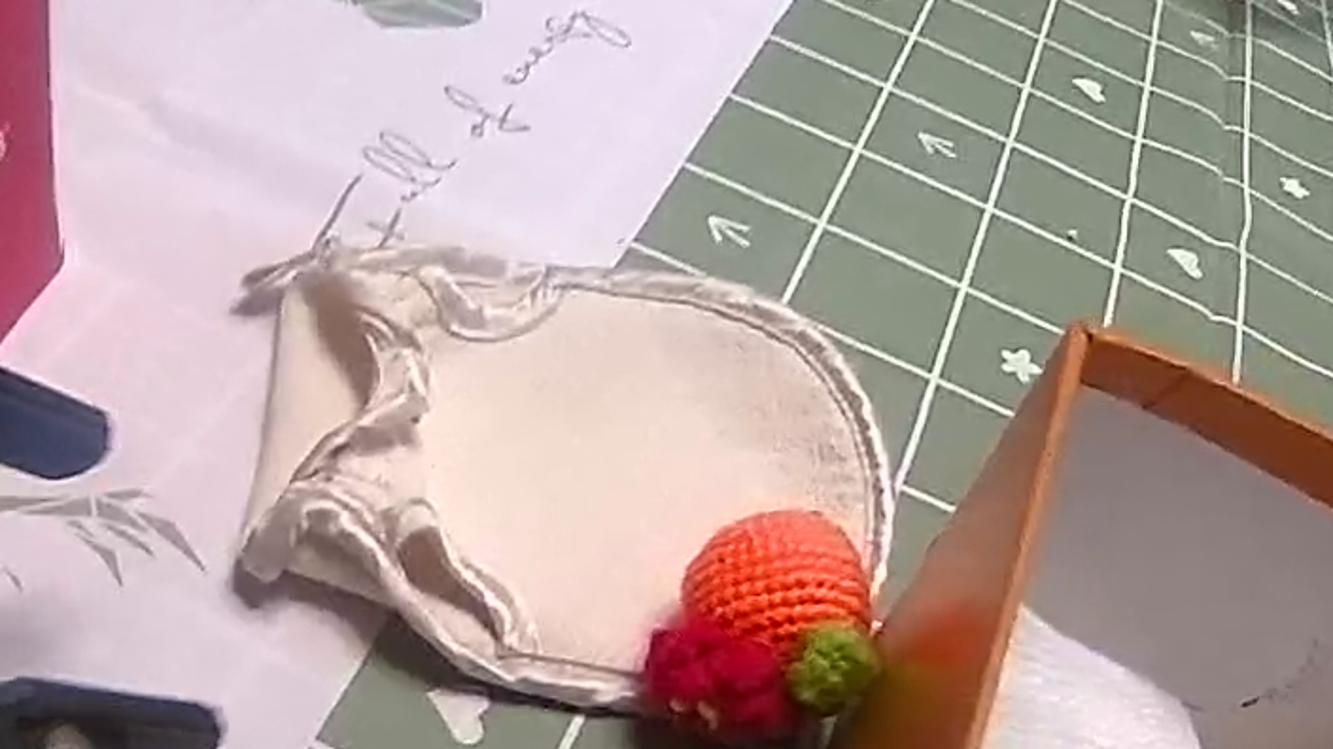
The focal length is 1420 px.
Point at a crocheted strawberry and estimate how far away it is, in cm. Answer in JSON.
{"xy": [772, 640], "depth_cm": 29.3}
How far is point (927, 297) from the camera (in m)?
0.433
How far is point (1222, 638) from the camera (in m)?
0.295
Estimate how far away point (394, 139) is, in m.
0.419
